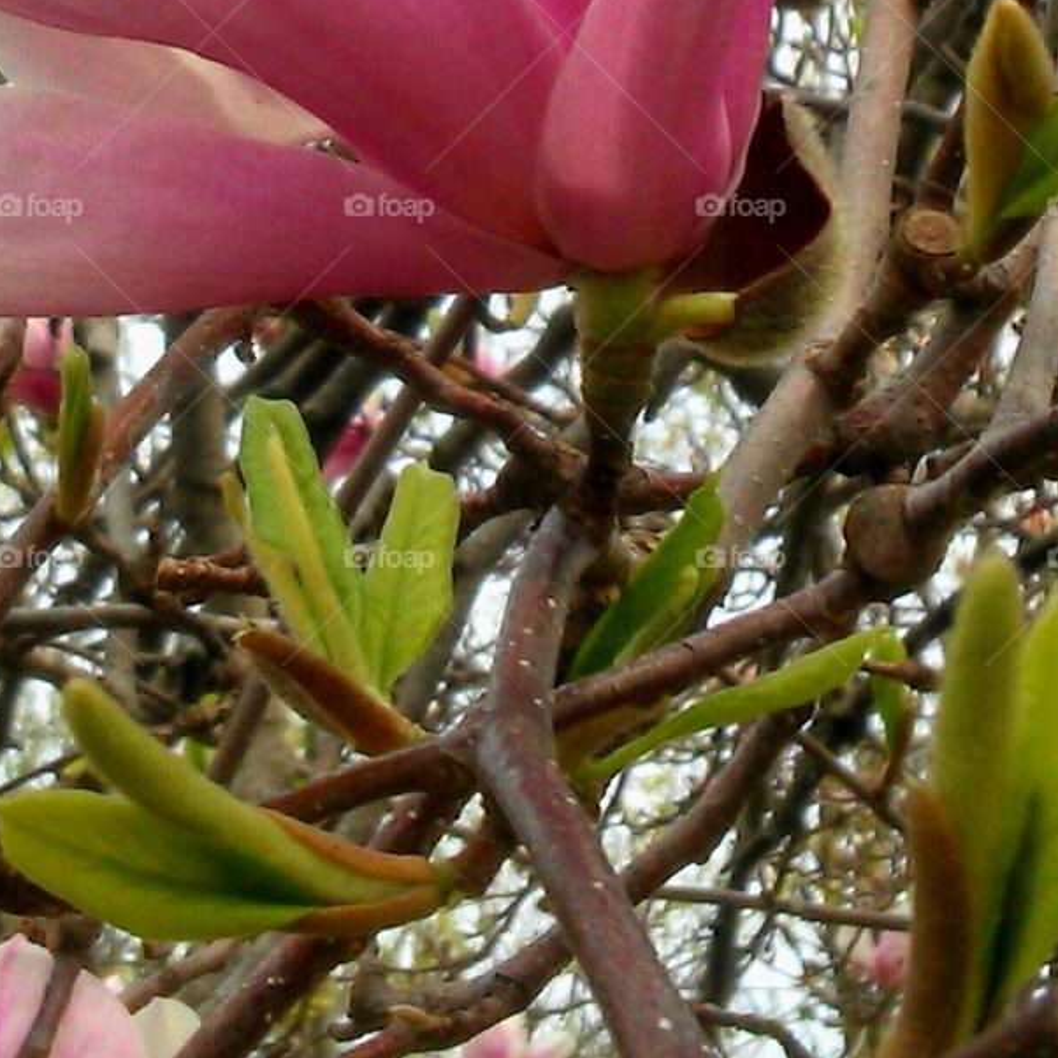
The camera is separated from the young leaf located at (749, 698) by 13 inches.
Comparing how far the green bud located at (1000, 113) and the point at (1048, 879) are from the camera, the farther is the green bud located at (1000, 113).
The range from the camera to the point at (514, 122) is 14 inches.
In camera coordinates, the point at (621, 48) has a depth of 14 inches.
Seen from the camera, the point at (540, 152) lies at a depth of 14 inches.
